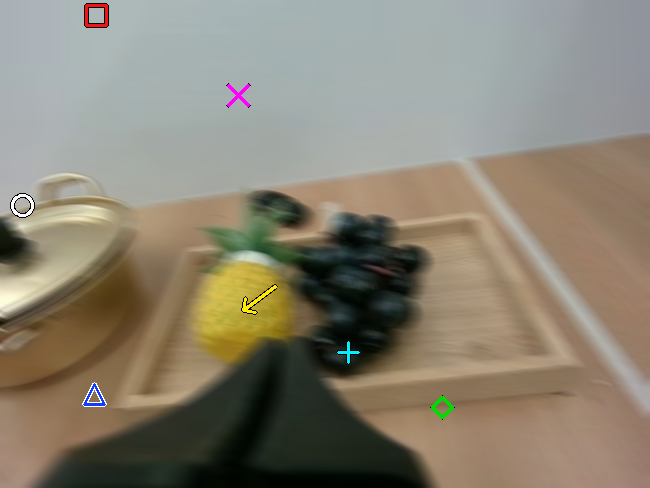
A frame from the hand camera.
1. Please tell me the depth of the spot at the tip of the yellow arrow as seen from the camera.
227 mm
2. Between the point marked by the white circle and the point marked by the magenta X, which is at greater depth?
the point marked by the white circle
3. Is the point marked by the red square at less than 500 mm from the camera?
yes
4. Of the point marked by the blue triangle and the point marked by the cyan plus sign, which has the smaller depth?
the point marked by the cyan plus sign
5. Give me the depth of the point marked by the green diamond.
226 mm
